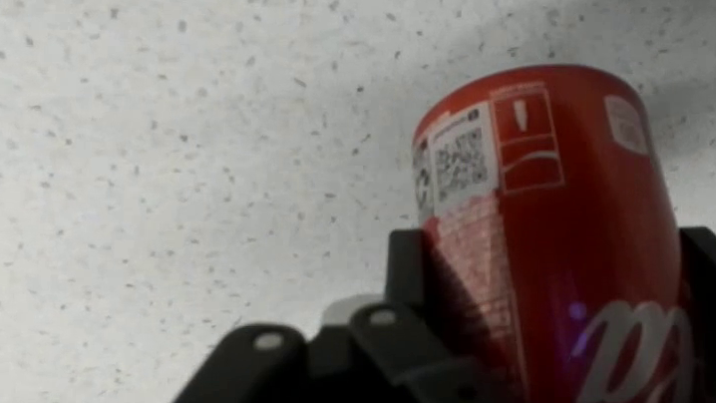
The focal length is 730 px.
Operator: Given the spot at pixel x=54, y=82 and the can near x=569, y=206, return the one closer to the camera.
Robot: The can near x=569, y=206
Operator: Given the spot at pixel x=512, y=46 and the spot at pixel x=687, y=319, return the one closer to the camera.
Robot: The spot at pixel x=687, y=319
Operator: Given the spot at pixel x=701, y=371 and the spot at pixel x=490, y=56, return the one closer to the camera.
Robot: The spot at pixel x=701, y=371
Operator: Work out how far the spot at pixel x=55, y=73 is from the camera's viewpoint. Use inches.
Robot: Roughly 8.0 inches
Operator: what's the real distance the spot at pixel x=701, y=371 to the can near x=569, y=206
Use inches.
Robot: Roughly 1.6 inches
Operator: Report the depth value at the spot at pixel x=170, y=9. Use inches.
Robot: Roughly 7.5 inches
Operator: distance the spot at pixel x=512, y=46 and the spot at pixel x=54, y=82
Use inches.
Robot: Roughly 5.0 inches
